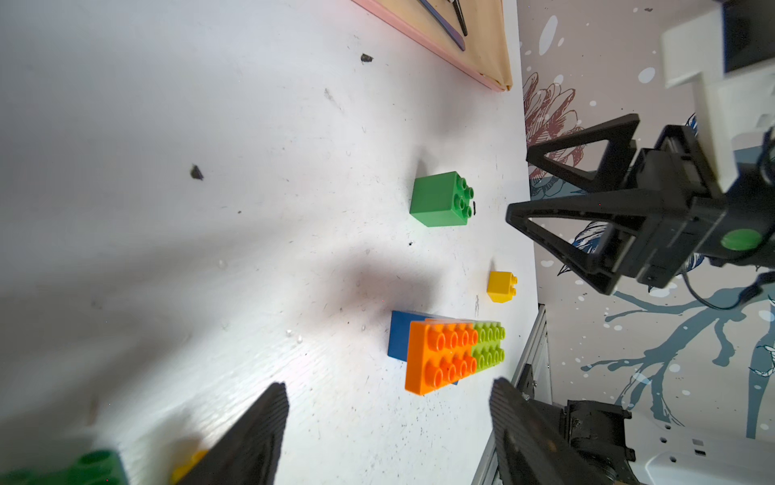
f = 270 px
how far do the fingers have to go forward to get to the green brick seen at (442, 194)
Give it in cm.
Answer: 14
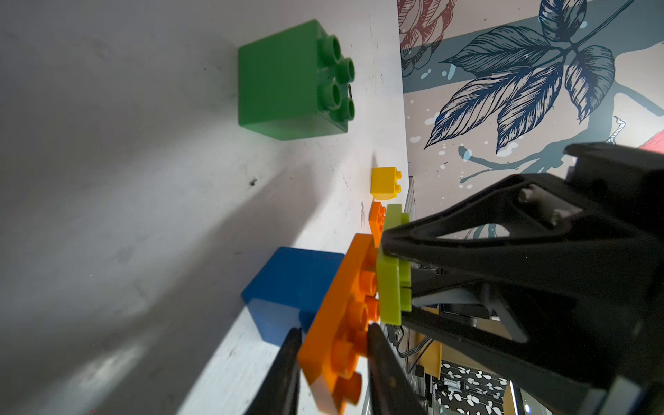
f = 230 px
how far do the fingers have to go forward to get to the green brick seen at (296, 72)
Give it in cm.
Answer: 4
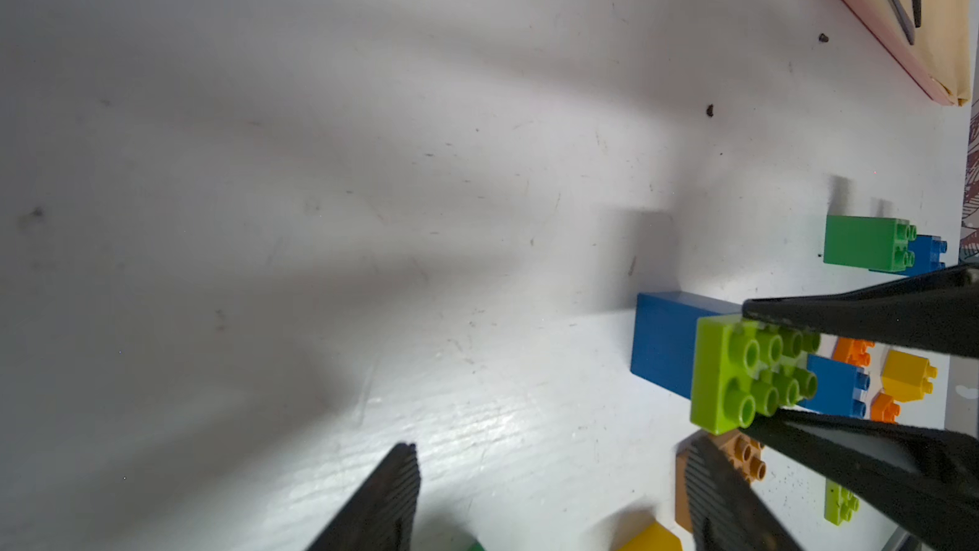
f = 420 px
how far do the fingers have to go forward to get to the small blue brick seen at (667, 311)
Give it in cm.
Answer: 7
